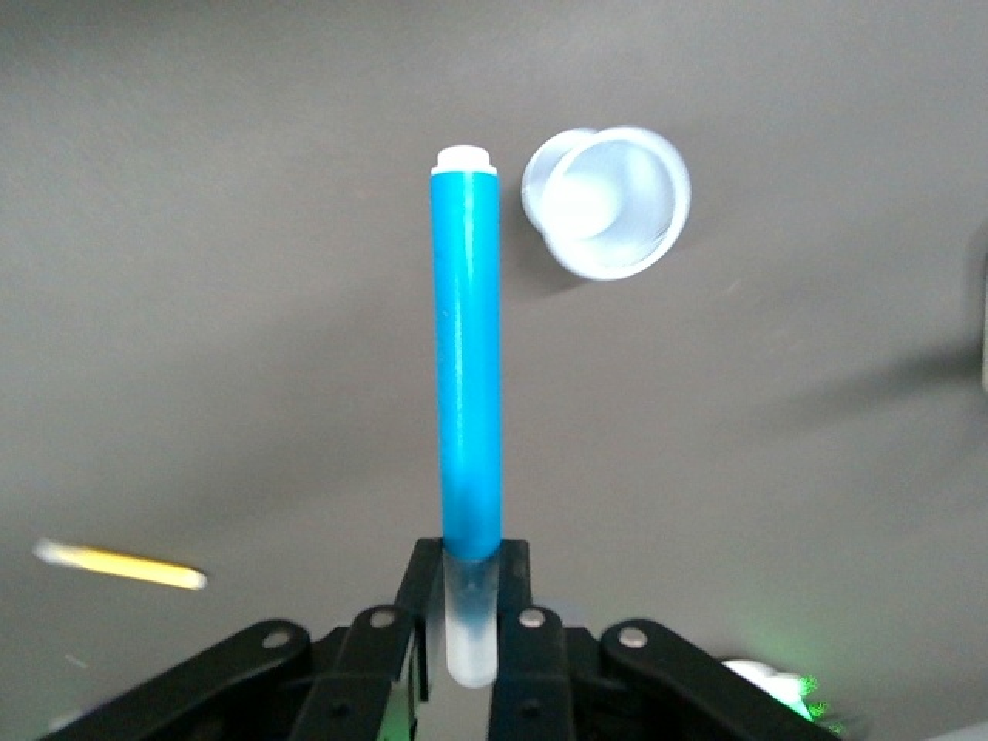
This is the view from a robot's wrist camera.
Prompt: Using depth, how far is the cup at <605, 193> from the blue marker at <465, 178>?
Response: Around 34.6 centimeters, point to point.

